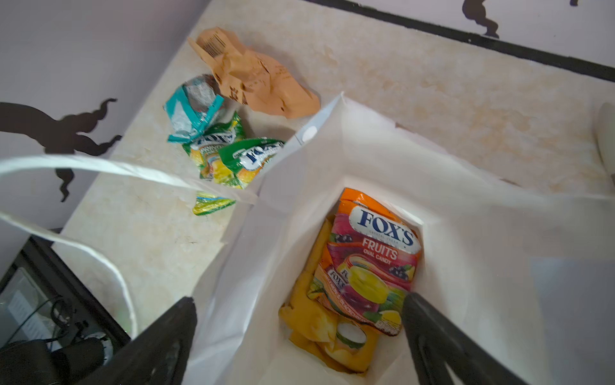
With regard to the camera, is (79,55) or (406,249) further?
(79,55)

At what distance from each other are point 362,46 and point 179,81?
0.404 metres

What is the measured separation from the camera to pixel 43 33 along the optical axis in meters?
0.378

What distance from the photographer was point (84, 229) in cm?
45.1

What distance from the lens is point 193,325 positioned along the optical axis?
93 mm

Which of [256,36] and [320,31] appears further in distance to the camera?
[256,36]

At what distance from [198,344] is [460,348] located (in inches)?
4.42

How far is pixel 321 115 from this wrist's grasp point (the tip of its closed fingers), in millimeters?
86

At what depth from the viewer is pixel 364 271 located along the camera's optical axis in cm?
27.7

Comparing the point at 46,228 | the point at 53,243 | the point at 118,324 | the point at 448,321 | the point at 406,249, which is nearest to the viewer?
the point at 448,321

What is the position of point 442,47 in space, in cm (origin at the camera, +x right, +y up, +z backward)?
(25.6, 22.5, -38.0)

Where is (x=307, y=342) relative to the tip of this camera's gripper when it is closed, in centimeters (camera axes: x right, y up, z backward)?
(1.2, -13.6, -17.4)

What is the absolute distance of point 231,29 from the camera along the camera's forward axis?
497 millimetres

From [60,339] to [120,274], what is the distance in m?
0.148

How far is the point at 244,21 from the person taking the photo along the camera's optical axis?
0.494 m

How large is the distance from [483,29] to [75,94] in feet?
2.625

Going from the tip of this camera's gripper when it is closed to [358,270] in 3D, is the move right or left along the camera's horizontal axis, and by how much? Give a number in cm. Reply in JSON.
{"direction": "right", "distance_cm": 7.9}

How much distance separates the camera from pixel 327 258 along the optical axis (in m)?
0.292

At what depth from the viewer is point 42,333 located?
0.406m

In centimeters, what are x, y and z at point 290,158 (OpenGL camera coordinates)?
(-0.4, 1.2, -11.4)

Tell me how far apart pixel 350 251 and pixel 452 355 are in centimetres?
22.9

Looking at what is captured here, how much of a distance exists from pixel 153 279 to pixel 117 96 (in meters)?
0.411

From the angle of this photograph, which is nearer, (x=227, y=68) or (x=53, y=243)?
(x=227, y=68)

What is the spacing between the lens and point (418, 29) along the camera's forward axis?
409 mm

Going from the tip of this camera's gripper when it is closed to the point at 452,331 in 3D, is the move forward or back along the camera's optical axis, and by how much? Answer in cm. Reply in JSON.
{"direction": "back", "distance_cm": 2.6}

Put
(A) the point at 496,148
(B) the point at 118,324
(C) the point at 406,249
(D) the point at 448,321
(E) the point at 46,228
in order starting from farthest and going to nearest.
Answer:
(E) the point at 46,228, (B) the point at 118,324, (A) the point at 496,148, (C) the point at 406,249, (D) the point at 448,321

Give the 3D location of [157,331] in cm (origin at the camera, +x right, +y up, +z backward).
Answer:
(-4.8, -4.7, -7.3)
